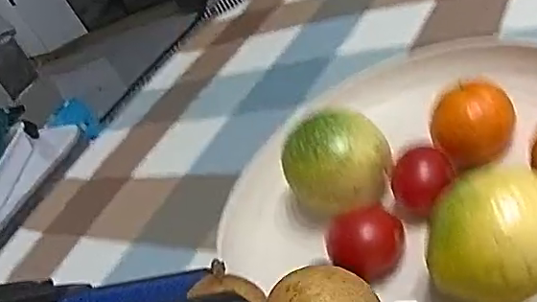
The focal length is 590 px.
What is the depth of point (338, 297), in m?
0.127
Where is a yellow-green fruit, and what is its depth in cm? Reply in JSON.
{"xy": [498, 243], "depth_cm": 18.1}
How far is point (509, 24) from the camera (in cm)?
36.3
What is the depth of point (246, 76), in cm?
48.7
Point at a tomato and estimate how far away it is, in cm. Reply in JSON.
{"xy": [365, 239], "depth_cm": 23.4}
